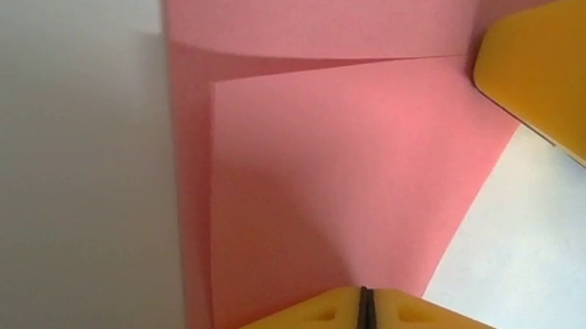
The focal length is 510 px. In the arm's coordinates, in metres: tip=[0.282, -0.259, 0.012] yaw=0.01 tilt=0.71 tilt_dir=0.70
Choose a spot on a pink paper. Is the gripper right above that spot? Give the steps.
Pink paper: pixel (350, 170)
Going straight down, the gripper lands at: (352, 302)
Gap right in the picture ~ -0.001 m
Gap up in the picture ~ 0.026 m
Picture right, in the arm's axes = (cos(yaw), sin(yaw)) = (cos(0.01), sin(0.01)) = (1.000, 0.010)
Picture up, in the arm's axes = (-sin(yaw), cos(yaw)) = (-0.010, 1.000)
Move = gap right * picture right + gap up * picture up = -0.001 * (1.000, 0.010) + 0.026 * (-0.010, 1.000) = (-0.001, 0.026) m
New position = tip + move = (0.282, -0.259) + (-0.001, 0.026) = (0.281, -0.233) m
Distance to move = sqrt((-0.001)**2 + 0.026**2) = 0.026 m
Lined up (within 0.02 m)? 0.026 >= 0.02, so no
